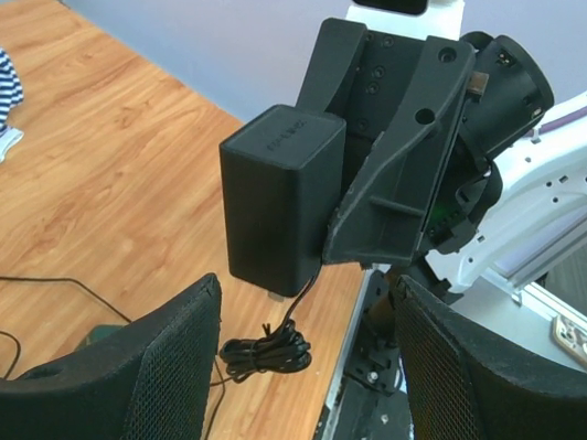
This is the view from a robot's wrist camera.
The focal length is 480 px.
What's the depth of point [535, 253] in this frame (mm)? The camera is 845 mm from point [535, 253].
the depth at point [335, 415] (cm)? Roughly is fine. It's 55 cm away.
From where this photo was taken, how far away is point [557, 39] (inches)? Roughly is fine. Somewhere near 26 in.
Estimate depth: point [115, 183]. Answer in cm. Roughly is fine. Point [115, 183] sits about 63 cm away.
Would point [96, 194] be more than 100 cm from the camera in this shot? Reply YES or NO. NO.
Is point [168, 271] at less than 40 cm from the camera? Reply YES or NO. NO.
